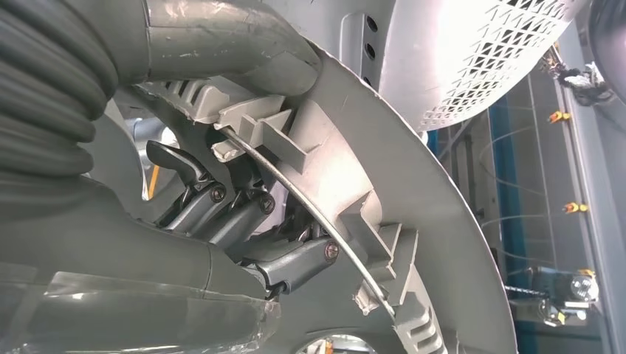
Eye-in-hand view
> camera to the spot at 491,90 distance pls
0.222 metres
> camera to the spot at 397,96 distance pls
0.203 metres
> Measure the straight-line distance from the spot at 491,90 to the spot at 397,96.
0.075 metres
